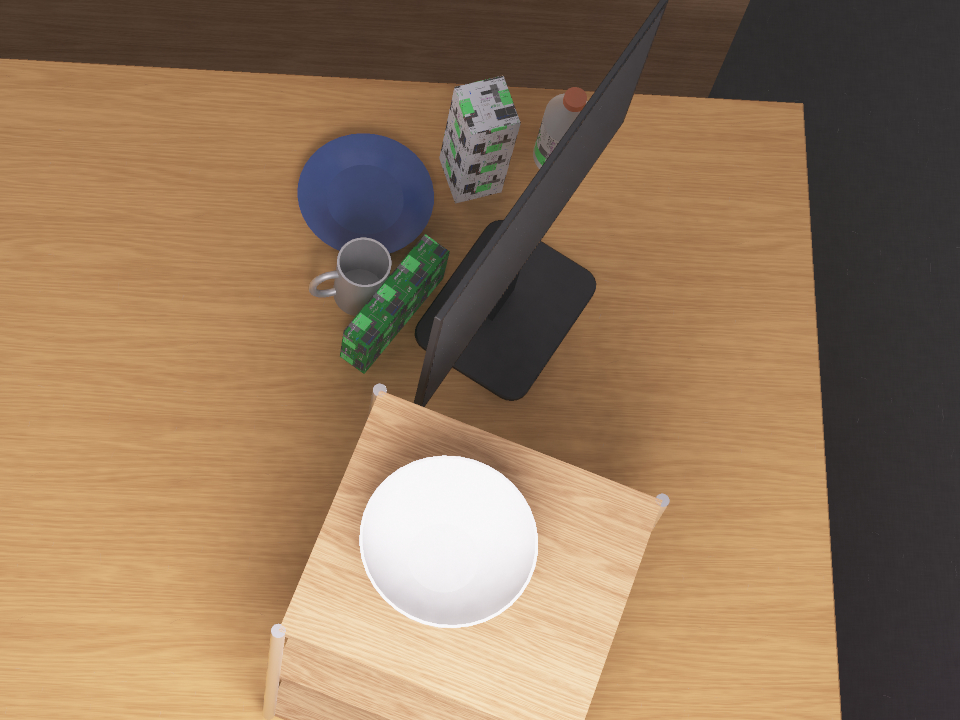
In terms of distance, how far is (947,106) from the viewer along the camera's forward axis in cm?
384.8

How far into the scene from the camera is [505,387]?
287.1 centimetres

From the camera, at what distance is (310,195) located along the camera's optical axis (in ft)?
9.64

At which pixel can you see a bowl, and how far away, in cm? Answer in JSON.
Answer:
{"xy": [448, 541], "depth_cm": 238.4}

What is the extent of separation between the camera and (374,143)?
2976mm

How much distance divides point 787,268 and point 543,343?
361 millimetres

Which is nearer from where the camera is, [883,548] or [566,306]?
[566,306]

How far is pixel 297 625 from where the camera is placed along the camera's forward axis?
7.658 feet

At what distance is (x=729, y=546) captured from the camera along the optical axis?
9.303 feet

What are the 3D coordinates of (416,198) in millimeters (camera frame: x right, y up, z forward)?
(-85, 216, 2957)

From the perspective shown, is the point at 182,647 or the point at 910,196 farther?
the point at 910,196

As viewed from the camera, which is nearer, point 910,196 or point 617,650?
point 617,650

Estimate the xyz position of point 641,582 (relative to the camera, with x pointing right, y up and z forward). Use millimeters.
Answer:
(205, -282, 2804)

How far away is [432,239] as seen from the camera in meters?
2.85

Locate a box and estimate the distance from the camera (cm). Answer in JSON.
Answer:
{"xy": [479, 139], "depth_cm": 281.0}

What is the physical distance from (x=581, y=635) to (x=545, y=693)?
75mm

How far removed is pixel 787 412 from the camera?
9.564ft

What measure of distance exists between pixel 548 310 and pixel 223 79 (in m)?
0.55

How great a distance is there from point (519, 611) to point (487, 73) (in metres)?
1.55
